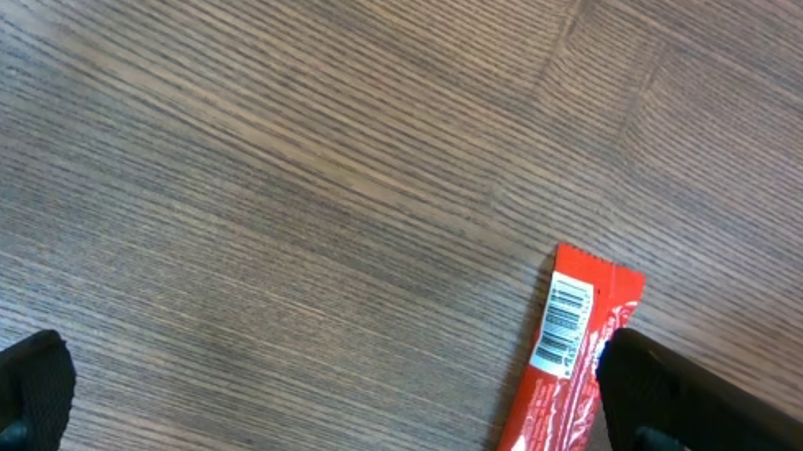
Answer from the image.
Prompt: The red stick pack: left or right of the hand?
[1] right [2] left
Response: [1]

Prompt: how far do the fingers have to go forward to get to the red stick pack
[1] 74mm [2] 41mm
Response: [1]

